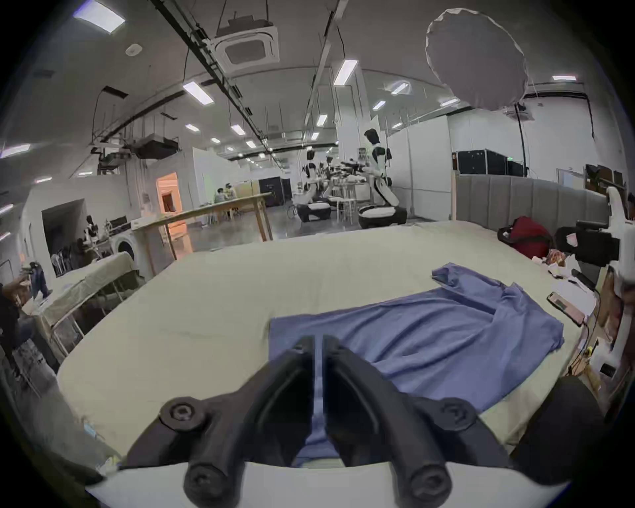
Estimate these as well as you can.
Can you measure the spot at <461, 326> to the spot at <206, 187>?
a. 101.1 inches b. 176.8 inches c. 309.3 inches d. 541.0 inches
c.
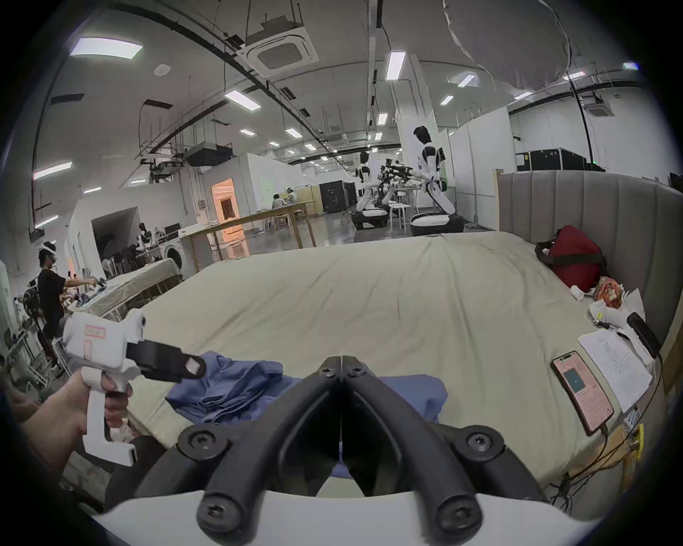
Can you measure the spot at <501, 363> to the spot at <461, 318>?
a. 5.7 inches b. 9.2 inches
a.
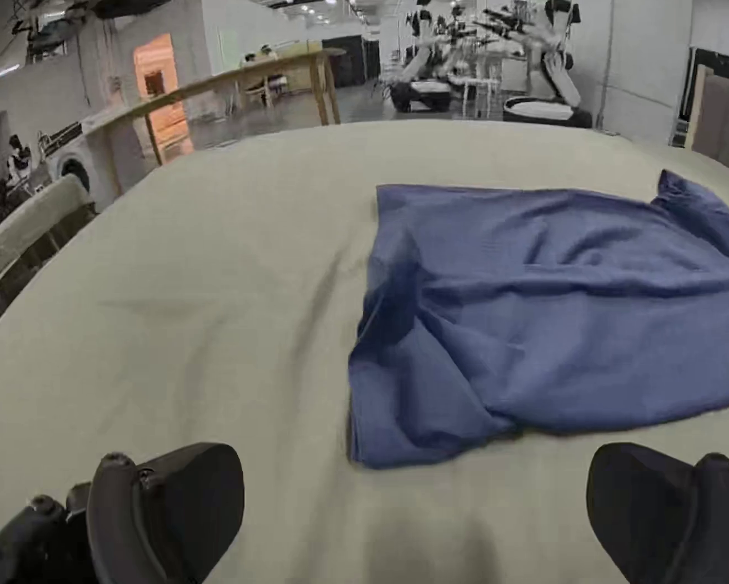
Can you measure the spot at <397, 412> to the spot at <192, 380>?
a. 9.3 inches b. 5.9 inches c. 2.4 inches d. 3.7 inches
b.
